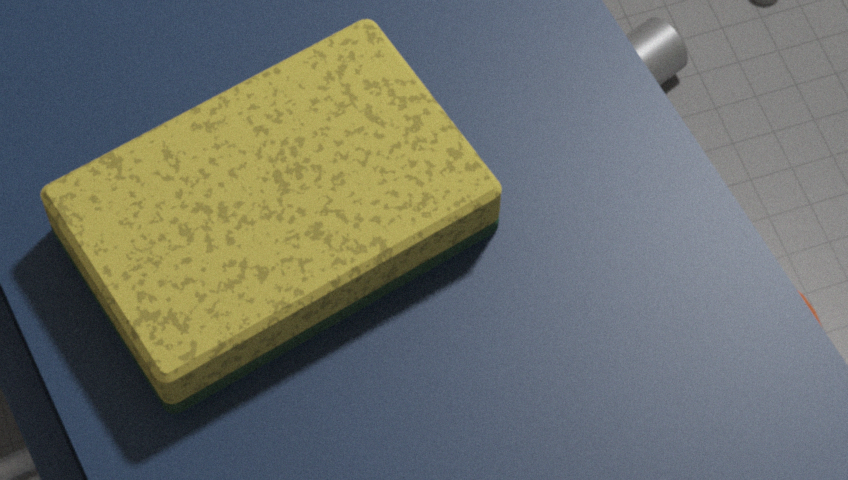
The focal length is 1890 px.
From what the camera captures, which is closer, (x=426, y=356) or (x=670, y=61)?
(x=426, y=356)

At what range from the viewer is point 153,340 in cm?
52.3

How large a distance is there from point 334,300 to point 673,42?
51.7cm

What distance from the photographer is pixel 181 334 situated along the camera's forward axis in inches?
20.63

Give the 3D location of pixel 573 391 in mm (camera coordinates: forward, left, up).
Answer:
(543, -43, -43)

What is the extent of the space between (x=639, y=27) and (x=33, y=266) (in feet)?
1.744

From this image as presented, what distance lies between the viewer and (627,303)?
0.557 metres

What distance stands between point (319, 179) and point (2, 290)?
108mm

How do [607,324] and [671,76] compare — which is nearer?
[607,324]

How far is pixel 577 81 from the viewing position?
1.950 feet

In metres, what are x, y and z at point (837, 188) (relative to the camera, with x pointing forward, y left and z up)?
(1.008, -0.220, 0.027)

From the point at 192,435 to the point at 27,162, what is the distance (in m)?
0.106

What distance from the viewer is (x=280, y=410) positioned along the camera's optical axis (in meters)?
0.540

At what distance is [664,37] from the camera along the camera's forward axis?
101.5cm

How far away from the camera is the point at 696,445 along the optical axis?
535mm

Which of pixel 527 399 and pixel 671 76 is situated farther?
pixel 671 76

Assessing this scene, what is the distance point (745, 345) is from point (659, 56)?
0.480 meters

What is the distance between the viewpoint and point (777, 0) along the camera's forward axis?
1067mm

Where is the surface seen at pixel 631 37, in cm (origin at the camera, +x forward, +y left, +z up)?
(101.7, -11.1, 10.9)

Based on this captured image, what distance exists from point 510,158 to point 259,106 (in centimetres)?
7.9

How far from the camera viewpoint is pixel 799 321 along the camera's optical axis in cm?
55.4
